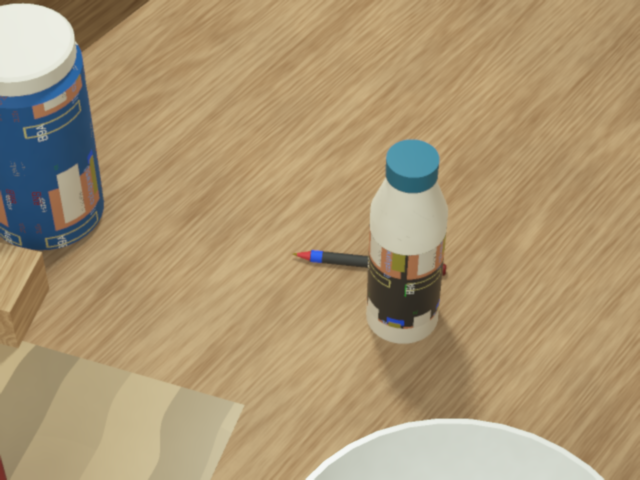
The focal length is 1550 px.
The range from the camera to pixel [536, 70] is 112 centimeters.
From the lens, the bottle near [406, 245] is about 89 centimeters away.
From the lens, pixel [53, 161] is about 95 centimeters away.
Of pixel [94, 107] and pixel [429, 394], the lower depth value goes to pixel [429, 394].
The camera is separated from pixel [494, 478] by 85 centimeters.
The distance from the camera to pixel [250, 96] is 111 centimeters.
distance from pixel [399, 284] to the bottle near [406, 245] is roughly 4 centimeters
In this image, the depth of pixel [399, 284] is roughly 92 centimeters.
